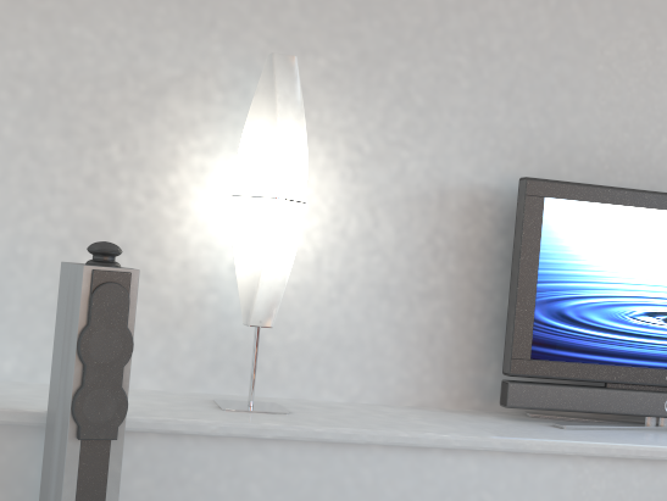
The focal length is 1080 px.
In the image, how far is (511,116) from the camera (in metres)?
4.34

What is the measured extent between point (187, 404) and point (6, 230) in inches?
35.9

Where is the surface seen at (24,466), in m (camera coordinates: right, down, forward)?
(-0.95, 0.67, 3.30)

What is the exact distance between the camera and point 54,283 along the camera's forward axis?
3899 mm

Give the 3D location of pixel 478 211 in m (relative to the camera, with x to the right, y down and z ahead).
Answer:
(0.57, -0.15, 4.31)

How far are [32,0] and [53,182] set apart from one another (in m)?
0.66

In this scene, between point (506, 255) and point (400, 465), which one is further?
point (506, 255)

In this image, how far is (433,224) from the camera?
14.0 ft

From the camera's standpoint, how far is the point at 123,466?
338cm

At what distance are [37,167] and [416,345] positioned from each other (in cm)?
159

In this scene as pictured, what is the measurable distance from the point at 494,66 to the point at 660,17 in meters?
0.76

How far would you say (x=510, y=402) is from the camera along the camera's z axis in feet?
13.4

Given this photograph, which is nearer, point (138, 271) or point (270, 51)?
point (138, 271)

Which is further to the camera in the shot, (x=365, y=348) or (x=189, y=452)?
(x=365, y=348)

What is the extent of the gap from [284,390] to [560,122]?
60.7 inches

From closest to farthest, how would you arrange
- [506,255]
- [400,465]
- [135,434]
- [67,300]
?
1. [67,300]
2. [135,434]
3. [400,465]
4. [506,255]

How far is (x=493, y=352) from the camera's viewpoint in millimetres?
4330

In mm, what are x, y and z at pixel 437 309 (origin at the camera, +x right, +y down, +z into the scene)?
(406, 230, 4268)

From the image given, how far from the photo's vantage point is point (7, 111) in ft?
12.6

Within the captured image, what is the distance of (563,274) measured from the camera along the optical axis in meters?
4.14

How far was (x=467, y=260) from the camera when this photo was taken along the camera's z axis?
4299mm

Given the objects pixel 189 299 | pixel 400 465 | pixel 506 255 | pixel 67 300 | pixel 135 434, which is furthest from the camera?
pixel 506 255

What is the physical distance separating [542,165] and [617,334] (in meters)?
0.73
